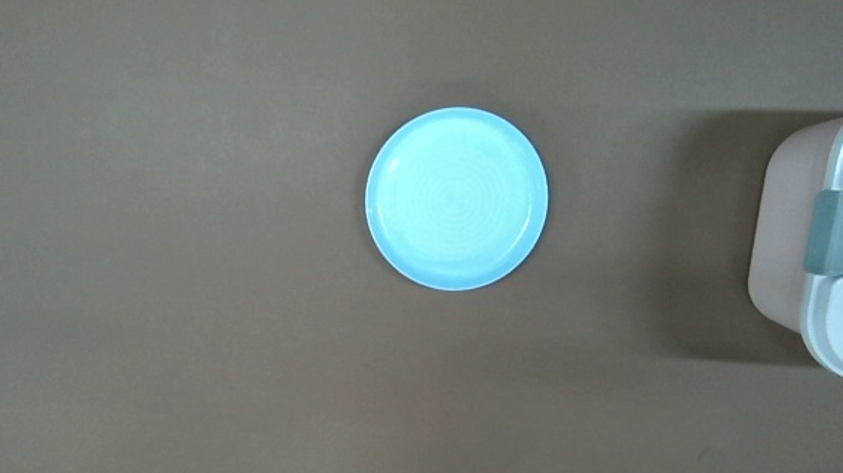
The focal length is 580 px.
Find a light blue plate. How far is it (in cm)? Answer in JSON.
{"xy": [454, 193], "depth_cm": 60.1}
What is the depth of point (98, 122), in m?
0.626
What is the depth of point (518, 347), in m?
0.633
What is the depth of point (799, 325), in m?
0.505
